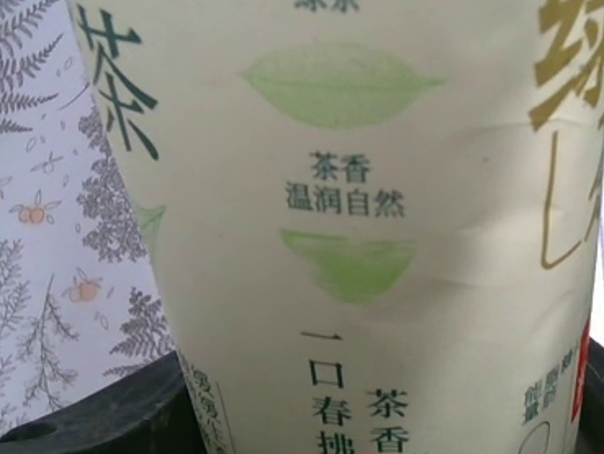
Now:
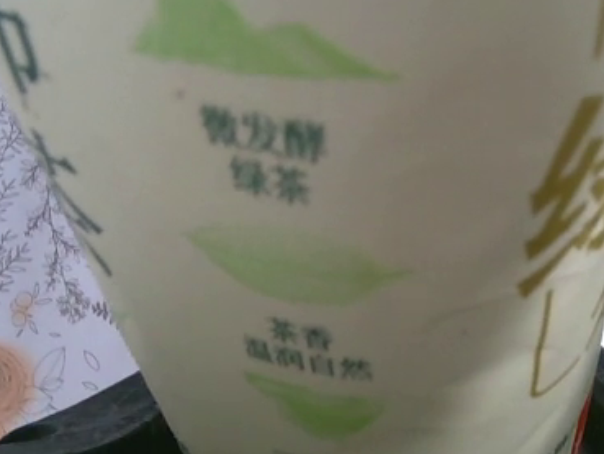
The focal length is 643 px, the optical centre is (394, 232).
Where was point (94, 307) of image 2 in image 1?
out of view
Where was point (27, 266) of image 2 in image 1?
hidden
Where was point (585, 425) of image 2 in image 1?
on the gripper
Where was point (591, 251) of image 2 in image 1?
on the gripper
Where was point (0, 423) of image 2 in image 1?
out of view
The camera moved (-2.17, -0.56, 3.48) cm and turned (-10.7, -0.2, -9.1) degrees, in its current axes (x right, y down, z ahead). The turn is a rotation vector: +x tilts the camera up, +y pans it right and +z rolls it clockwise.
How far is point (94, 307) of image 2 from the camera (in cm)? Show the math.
In image 1: out of view, so can't triangulate
Estimated depth: about 34.7 cm
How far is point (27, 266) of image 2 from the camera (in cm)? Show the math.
In image 1: hidden, so can't triangulate
Estimated depth: about 34.8 cm
